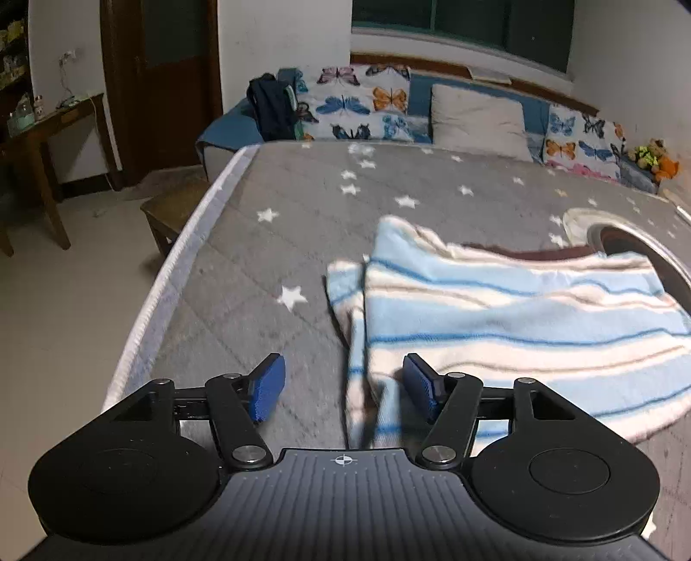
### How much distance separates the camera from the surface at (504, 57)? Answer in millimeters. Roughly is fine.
1877 millimeters

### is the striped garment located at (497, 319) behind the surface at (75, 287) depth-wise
nope

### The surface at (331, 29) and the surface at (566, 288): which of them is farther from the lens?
the surface at (331, 29)

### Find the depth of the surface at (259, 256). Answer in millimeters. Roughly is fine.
278 millimeters

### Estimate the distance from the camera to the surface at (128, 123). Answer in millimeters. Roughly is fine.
1704 millimeters

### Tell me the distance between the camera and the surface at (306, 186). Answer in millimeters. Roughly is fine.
385 millimeters

